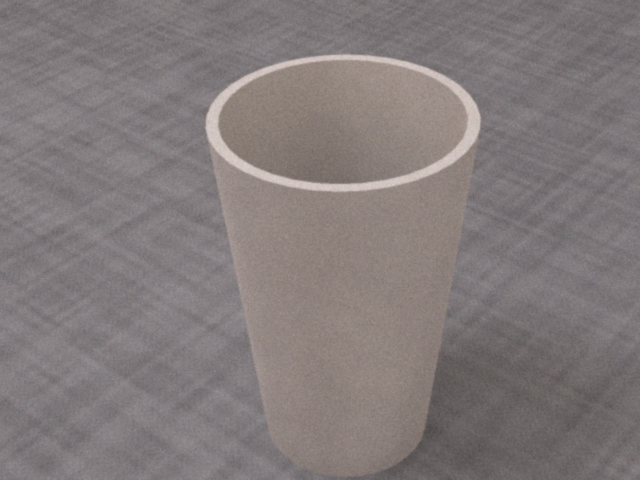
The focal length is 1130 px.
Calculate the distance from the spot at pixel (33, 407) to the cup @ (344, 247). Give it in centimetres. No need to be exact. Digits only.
13
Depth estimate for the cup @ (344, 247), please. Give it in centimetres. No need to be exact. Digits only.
26
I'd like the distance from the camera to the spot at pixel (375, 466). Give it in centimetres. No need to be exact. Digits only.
32
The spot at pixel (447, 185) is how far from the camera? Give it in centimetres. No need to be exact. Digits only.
26
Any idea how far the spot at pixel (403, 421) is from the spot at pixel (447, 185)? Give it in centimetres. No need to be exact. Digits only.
8
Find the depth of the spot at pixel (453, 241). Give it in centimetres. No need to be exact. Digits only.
28
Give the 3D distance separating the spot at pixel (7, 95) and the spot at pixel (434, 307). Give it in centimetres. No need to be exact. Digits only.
29
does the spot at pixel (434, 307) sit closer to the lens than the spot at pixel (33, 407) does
Yes.
